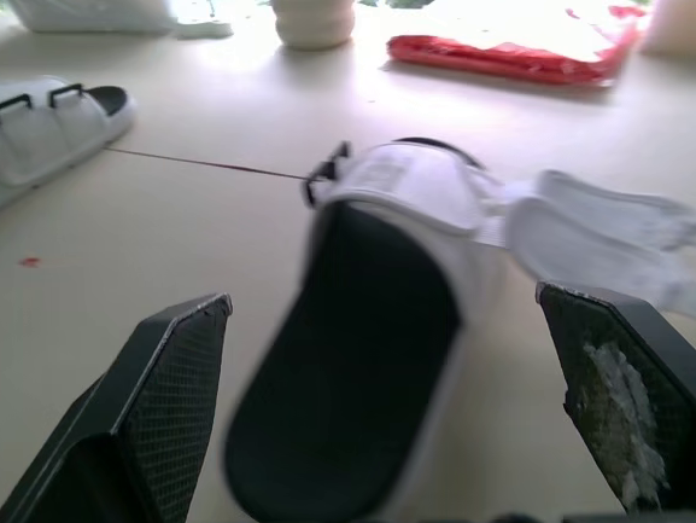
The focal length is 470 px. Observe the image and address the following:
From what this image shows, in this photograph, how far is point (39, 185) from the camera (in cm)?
33.3

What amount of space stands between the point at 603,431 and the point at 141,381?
0.070 meters

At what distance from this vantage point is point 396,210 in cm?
16.1

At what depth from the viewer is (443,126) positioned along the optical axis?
0.343m

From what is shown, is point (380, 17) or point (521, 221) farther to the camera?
point (380, 17)

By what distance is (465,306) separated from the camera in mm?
165

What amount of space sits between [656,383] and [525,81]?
0.379 m

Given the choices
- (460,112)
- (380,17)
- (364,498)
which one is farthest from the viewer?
(380,17)

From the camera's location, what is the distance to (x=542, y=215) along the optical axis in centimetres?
16.5

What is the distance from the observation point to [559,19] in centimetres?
42.0

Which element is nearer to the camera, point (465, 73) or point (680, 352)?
point (680, 352)

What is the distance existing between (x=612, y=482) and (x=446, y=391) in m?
0.092

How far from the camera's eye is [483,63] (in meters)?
0.392

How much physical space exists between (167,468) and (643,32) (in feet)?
1.645

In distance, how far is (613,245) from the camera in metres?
0.175

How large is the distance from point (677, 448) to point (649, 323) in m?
0.018

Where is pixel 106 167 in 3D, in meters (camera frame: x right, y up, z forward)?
(-0.173, 0.068, 0.339)

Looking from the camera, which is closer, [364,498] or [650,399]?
[650,399]

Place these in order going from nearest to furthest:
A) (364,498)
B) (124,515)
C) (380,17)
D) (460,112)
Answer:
(124,515), (364,498), (460,112), (380,17)

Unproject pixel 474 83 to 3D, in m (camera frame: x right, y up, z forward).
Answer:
(0.105, 0.147, 0.391)

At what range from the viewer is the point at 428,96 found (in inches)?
14.94

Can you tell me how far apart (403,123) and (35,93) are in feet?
0.884

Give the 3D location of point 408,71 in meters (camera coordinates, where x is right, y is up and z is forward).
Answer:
(0.053, 0.167, 0.418)
